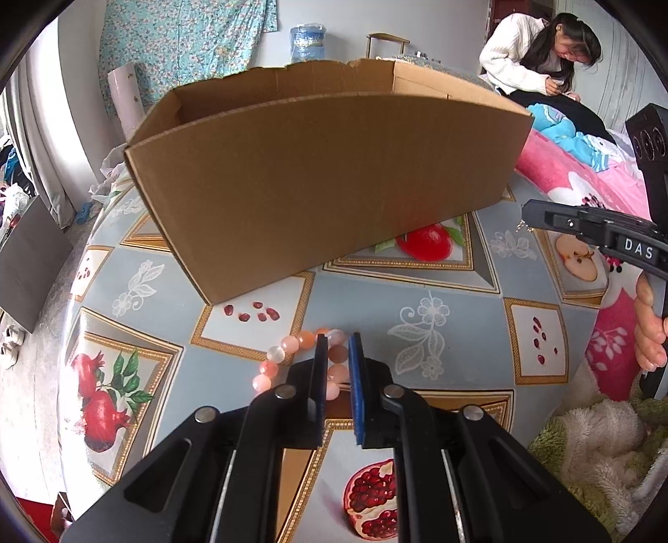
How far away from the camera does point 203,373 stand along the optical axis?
132 mm

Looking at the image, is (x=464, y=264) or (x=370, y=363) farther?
(x=464, y=264)

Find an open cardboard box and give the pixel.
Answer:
(317,179)

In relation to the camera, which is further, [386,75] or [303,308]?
[386,75]

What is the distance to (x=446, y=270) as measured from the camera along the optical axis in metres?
0.181

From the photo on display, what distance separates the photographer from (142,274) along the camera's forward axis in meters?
0.173

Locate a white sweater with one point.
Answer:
(511, 52)

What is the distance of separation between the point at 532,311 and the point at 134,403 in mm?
292

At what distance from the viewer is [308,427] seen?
6.9 cm

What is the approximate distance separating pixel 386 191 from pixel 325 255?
58mm

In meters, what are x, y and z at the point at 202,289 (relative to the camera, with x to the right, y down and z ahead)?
(-0.080, 0.005, 0.142)

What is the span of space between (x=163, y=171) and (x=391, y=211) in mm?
139

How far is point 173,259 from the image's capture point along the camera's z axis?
183 mm

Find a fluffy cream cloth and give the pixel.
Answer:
(601, 438)

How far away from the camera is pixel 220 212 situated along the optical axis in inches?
4.27

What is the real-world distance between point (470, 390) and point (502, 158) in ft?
0.636

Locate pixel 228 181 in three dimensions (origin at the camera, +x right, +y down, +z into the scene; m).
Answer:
(-0.046, -0.043, 0.098)

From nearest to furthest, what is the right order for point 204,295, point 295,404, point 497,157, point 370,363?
point 295,404
point 370,363
point 204,295
point 497,157

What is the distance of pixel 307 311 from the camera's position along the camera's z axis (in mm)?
159

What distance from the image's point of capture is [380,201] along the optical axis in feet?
0.506

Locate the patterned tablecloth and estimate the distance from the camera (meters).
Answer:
(418, 301), 0.165 meters
